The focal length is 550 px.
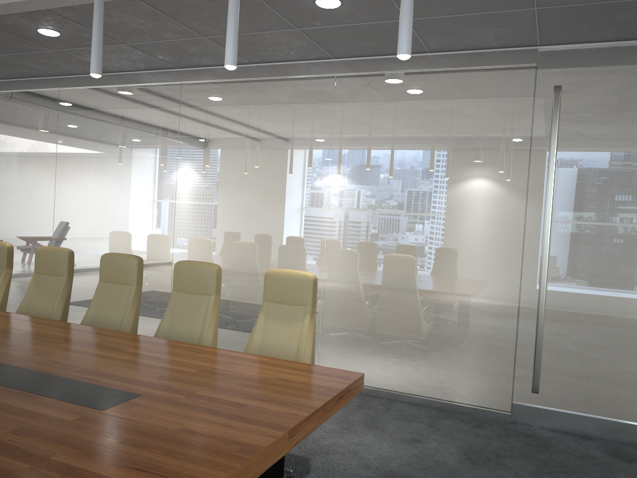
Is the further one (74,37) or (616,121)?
(74,37)

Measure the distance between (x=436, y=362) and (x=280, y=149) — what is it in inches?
111

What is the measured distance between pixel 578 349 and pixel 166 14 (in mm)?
4727

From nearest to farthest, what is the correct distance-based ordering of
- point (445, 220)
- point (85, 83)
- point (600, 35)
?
point (600, 35) → point (445, 220) → point (85, 83)

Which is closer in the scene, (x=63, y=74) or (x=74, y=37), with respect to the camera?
(x=74, y=37)

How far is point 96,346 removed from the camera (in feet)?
11.8

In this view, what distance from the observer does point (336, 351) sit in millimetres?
5895

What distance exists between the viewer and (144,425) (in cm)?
233

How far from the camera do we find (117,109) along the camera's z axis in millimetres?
7034

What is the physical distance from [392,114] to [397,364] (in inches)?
101

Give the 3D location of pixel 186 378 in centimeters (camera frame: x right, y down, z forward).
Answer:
(-72, 76, 302)

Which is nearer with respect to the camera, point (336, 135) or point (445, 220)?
point (445, 220)

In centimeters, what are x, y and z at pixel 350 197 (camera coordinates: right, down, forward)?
(34, -44, 581)

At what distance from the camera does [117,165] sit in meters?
7.04

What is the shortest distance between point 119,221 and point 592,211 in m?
5.42

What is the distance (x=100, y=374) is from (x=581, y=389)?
414 cm

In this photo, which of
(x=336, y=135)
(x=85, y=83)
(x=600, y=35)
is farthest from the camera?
(x=85, y=83)

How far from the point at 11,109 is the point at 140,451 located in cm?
726

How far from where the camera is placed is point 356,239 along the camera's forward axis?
19.0 feet

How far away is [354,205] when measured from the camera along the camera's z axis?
5797 mm

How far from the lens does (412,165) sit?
555 cm

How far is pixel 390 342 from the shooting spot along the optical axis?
18.6 ft

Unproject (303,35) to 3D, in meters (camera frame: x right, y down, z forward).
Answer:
(-0.14, -1.89, 5.12)
